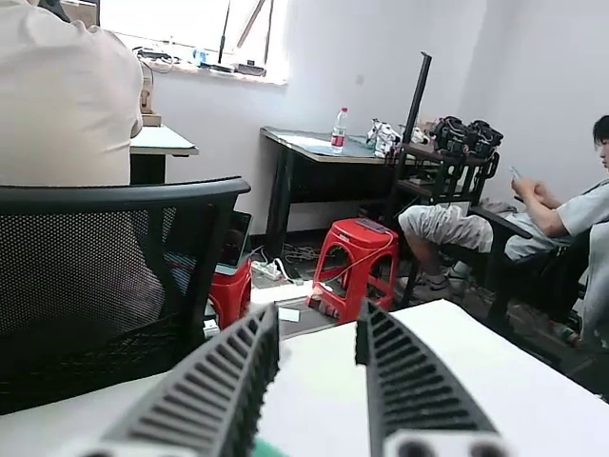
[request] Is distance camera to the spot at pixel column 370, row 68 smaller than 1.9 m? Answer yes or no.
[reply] No
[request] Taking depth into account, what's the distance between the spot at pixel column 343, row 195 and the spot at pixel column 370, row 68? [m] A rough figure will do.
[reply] 0.8 m
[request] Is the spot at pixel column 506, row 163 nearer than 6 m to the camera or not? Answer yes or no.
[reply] Yes
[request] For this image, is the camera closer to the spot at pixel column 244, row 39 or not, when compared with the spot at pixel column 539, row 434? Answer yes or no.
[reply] No
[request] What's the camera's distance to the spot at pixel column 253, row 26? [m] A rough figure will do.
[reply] 2.4 m
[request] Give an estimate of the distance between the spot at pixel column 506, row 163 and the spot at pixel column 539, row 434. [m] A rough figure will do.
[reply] 2.7 m
